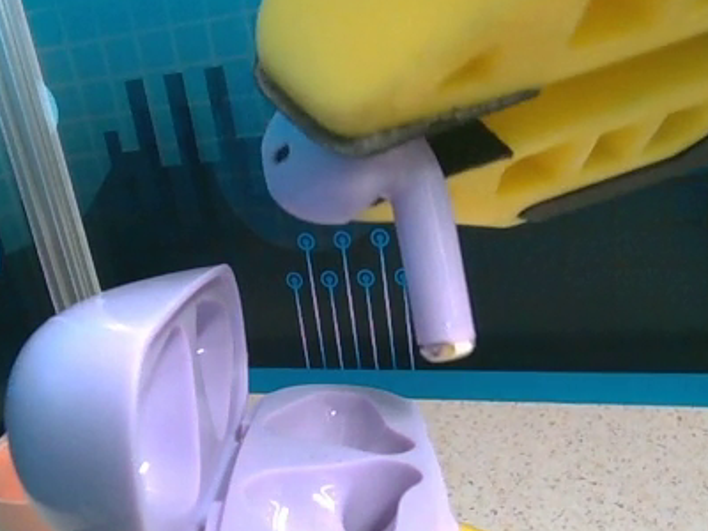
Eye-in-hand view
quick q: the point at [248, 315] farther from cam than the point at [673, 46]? yep
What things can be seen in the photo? Yellow gripper, lilac earbud, open lilac case, speckled surface, blue and black backdrop
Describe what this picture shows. A yellow gripper holds a lilac earbud above an open, empty lilac charging case, with a speckled surface and a dark backdrop with blue patterns behind.
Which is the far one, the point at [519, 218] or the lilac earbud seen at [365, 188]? the point at [519, 218]
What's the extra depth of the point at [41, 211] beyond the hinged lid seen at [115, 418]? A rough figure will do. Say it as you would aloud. sixty-five centimetres
